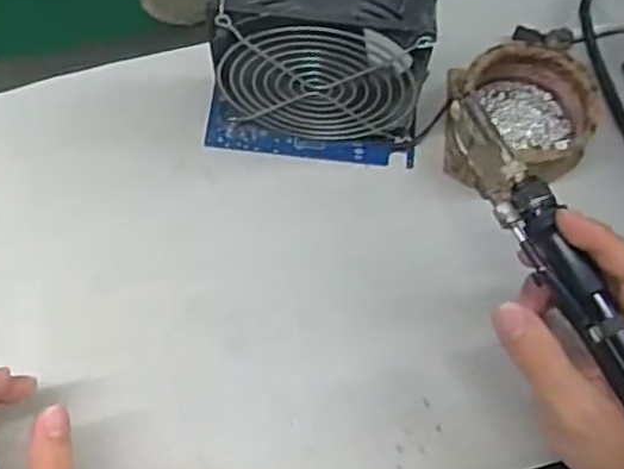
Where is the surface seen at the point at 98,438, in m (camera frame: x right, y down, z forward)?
(-0.121, 0.116, 0.416)

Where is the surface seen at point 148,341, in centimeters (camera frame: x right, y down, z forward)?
(-9.6, 6.3, 43.3)

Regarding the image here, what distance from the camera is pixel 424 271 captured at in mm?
461

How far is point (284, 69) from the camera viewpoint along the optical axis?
1.369 feet

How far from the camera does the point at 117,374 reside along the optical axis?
0.426 meters

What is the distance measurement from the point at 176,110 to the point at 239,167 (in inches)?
2.31

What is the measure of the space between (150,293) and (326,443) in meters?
0.135

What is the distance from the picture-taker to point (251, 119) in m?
0.482

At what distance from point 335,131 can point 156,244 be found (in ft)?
0.434

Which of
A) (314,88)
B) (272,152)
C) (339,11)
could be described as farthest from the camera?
(272,152)

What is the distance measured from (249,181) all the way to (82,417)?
175 mm

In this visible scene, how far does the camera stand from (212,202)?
47.1 centimetres

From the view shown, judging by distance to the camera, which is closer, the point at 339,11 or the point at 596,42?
the point at 339,11

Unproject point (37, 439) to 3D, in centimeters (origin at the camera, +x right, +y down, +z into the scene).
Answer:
(-13.4, 10.0, 35.8)

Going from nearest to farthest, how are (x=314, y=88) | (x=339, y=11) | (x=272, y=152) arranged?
(x=339, y=11)
(x=314, y=88)
(x=272, y=152)

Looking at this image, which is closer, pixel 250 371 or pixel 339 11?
pixel 339 11

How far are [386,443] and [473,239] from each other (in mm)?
131

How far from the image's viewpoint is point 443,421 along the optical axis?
0.430 meters

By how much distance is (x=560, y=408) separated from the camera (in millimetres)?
367

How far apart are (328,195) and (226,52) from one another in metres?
0.116

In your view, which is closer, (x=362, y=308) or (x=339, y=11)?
(x=339, y=11)

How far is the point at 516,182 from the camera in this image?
381 millimetres

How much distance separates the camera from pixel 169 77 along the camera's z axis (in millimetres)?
491
